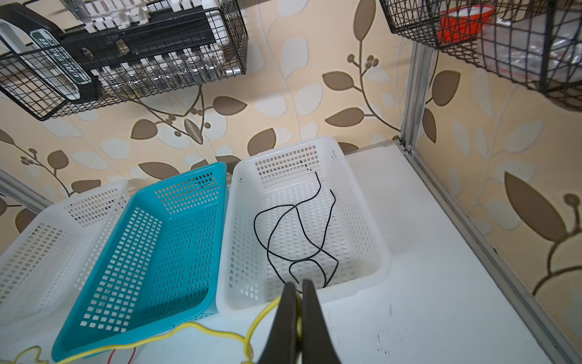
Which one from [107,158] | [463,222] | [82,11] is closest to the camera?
[82,11]

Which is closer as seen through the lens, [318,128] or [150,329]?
[150,329]

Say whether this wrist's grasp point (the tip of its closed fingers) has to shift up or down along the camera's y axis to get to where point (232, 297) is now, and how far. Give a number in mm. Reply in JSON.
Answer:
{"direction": "down", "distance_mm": 124}

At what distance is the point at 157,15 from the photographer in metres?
0.27

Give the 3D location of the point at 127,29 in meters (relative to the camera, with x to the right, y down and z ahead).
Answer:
(-0.232, -0.186, 0.276)

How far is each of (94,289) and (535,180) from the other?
29.75 inches

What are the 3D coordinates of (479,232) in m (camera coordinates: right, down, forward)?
(0.377, 0.109, 0.427)

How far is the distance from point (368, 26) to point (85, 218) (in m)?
0.93

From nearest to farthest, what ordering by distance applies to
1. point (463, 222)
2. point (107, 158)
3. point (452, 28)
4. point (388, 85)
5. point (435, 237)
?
point (452, 28) → point (435, 237) → point (463, 222) → point (388, 85) → point (107, 158)

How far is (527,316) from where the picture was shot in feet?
1.03

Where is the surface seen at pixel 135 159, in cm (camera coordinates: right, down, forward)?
(-48.3, -4.7, 60.5)

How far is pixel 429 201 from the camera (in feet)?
1.45

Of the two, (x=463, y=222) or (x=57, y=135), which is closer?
(x=463, y=222)

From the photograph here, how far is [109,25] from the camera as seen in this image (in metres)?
0.28

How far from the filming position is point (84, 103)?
0.36 m

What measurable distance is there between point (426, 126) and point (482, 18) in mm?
373

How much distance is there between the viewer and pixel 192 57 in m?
0.31

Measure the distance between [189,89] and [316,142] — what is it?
33.2 centimetres

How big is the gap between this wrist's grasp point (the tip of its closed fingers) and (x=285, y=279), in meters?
0.33

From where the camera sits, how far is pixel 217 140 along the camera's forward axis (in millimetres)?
589

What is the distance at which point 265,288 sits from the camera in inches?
15.41

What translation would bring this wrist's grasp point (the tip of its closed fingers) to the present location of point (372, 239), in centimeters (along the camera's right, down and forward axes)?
(11.5, 4.0, 22.0)

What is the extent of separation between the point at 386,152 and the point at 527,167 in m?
0.29

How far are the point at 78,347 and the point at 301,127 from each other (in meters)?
0.59

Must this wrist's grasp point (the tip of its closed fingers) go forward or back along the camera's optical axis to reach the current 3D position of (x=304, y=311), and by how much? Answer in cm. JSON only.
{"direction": "back", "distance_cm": 2.4}

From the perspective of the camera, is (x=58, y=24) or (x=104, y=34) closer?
(x=104, y=34)

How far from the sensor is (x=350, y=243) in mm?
409
